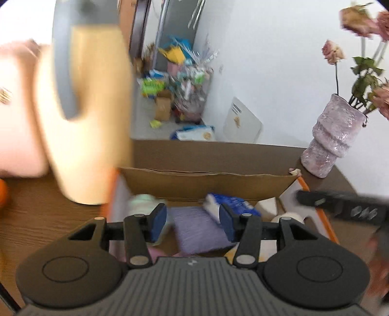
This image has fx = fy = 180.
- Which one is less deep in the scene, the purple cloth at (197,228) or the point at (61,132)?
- the point at (61,132)
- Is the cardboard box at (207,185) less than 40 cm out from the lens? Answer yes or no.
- yes
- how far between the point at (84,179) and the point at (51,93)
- 12.8 cm
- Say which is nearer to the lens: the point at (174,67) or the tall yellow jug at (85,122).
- the tall yellow jug at (85,122)
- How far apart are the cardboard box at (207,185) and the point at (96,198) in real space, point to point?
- 17.6 cm
